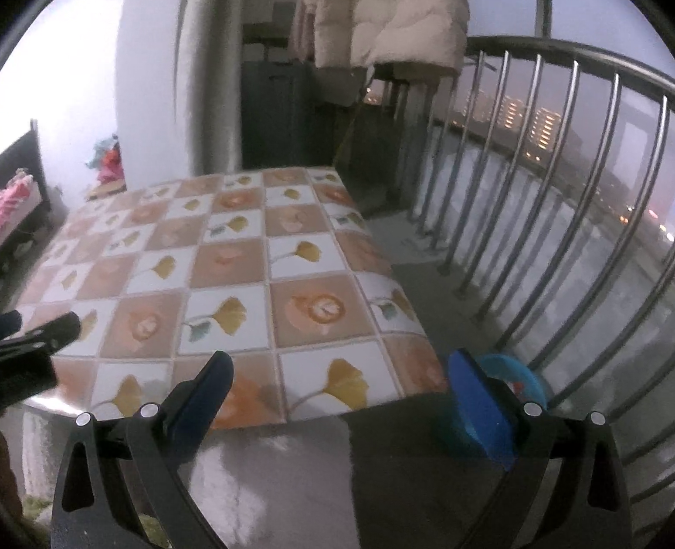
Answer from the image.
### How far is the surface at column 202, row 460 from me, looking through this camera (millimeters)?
144 millimeters

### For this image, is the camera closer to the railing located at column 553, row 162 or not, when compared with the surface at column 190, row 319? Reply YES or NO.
NO

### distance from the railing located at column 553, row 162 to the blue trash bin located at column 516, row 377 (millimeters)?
585 millimeters

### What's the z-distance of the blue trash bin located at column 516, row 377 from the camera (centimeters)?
51.4 centimeters

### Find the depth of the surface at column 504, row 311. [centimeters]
90.5 centimeters

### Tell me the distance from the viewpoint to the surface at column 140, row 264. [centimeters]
30.2 centimeters

